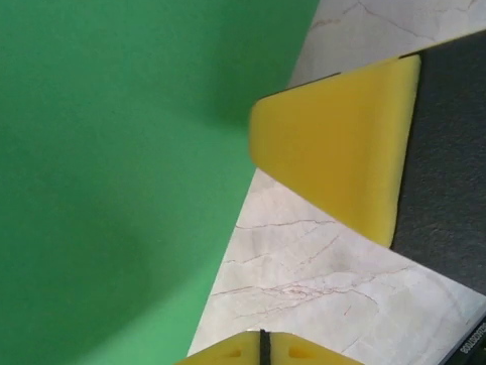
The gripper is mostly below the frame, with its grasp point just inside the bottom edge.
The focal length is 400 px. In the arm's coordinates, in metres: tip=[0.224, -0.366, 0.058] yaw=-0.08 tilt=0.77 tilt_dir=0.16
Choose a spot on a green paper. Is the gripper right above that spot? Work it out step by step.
Green paper: at (105, 82)
Where the gripper would land: (175, 293)
Error right in the image ≈ -0.015 m
Error up in the image ≈ 0.062 m
Image right, in the arm's axes = (cos(yaw), sin(yaw)) = (cos(-0.08), sin(-0.08)) = (0.997, -0.080)
Image up, in the arm's axes = (-sin(yaw), cos(yaw)) = (0.080, 0.997)
Move = error right × image right + error up × image up = -0.015 × (0.997, -0.080) + 0.062 × (0.080, 0.997) = (-0.010, 0.063) m
Goal = tip + move = (0.224, -0.366) + (-0.010, 0.063) = (0.214, -0.303) m
Distance to move = √((-0.010)² + 0.063²) = 0.064 m
Lined up (within 0.02 m)? 0.064 ≥ 0.02, so no
